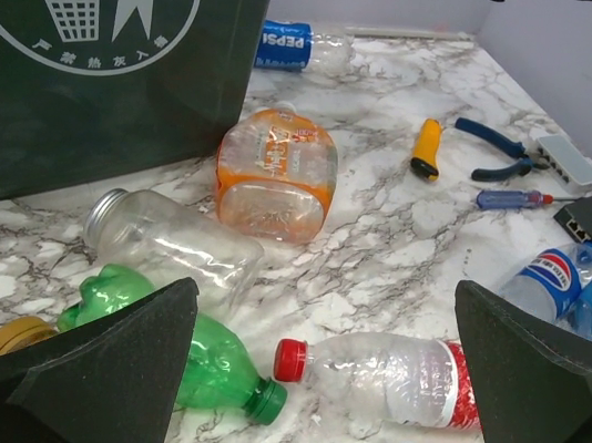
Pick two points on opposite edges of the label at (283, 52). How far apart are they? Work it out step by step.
Actual span ≈ 5.7 cm
Endpoints: (282, 69), (285, 24)
Span in pixels = √((285 - 282)² + (69 - 24)²) = 45 px
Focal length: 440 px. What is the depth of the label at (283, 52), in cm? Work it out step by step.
Depth = focal length · actual span / span in pixels = 440 · 5.7 / 45 = 55.7 cm
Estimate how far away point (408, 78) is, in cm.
70.4
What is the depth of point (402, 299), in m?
0.43
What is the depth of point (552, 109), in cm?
80.8
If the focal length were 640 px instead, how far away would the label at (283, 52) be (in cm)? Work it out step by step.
Depth = focal length · actual span / span in pixels = 640 · 5.7 / 45 = 81.1 cm
